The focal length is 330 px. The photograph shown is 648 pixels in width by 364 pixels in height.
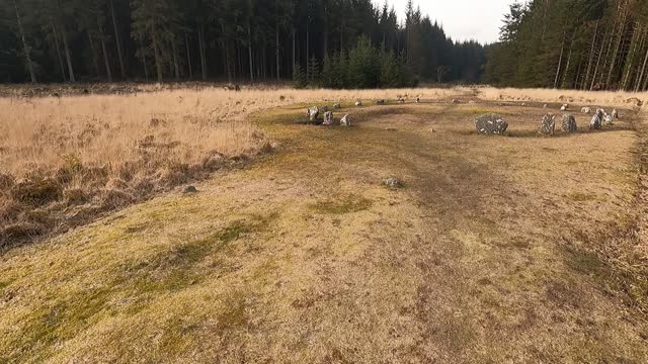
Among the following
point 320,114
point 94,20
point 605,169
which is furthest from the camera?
point 94,20

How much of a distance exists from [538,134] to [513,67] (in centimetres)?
4194

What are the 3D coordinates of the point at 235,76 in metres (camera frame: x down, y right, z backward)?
(-15.25, -12.77, -47.78)

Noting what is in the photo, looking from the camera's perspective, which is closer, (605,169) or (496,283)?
(496,283)

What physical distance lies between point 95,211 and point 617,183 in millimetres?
9870

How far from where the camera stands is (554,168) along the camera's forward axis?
7.90 meters

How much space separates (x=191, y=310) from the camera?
3062mm

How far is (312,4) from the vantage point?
54.1 m

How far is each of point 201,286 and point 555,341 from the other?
336 centimetres

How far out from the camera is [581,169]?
7773 millimetres

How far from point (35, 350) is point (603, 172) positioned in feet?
33.0

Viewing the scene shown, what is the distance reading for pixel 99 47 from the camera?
42.4 metres

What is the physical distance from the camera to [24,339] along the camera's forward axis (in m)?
2.70

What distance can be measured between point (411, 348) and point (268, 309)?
132cm

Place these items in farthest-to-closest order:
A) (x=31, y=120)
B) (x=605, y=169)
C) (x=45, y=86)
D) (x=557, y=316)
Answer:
1. (x=45, y=86)
2. (x=31, y=120)
3. (x=605, y=169)
4. (x=557, y=316)

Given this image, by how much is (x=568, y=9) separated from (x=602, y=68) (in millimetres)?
7110

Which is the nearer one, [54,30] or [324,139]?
[324,139]

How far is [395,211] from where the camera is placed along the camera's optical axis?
532cm

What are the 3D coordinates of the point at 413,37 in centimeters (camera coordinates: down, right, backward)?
(-3150, 1956, -7238)

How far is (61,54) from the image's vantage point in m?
40.1

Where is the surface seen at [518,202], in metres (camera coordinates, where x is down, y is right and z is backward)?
(0.37, 3.51, -5.96)

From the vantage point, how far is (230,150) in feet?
28.1
